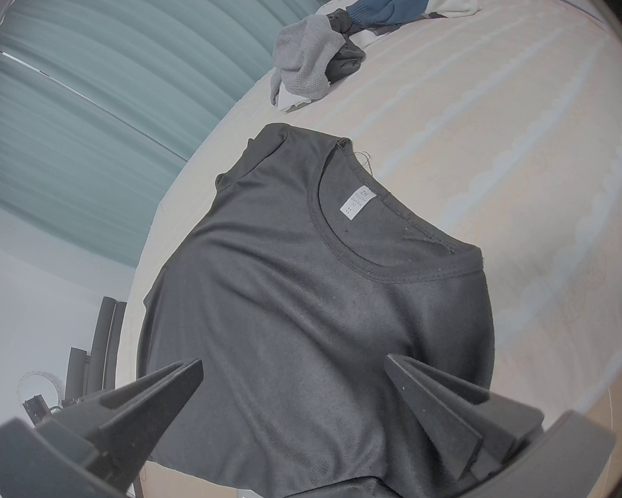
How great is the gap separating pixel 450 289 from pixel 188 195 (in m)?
0.723

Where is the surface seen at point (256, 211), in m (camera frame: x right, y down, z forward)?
(-0.072, -0.050, 0.257)

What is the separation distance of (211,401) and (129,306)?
0.834 meters

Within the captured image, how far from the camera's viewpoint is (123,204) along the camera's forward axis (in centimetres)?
133.0

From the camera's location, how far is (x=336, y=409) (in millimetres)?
110

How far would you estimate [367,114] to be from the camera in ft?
0.715

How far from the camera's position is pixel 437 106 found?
0.163 m

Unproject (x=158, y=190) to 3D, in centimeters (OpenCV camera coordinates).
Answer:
(-130.5, -53.0, 140.5)

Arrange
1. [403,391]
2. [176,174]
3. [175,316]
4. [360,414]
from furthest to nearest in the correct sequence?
[176,174]
[175,316]
[360,414]
[403,391]

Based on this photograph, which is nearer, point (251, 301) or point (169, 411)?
point (169, 411)

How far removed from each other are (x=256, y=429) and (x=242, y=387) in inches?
1.68

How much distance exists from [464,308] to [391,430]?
0.082 m

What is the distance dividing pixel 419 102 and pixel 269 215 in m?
0.216

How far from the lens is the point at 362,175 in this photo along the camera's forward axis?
18.4 cm

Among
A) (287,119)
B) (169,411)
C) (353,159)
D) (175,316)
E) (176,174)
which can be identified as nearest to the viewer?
(169,411)

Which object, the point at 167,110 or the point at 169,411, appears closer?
the point at 169,411

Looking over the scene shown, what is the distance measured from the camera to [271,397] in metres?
0.139

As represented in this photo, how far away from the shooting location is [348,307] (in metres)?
0.138

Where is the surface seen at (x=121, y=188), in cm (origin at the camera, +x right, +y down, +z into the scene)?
(-160.3, -55.4, 123.3)

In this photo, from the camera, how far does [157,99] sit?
93.7 centimetres

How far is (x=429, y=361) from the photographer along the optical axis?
0.096 m

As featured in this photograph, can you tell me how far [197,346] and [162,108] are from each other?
5.285ft

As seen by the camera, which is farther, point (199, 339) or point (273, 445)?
point (199, 339)
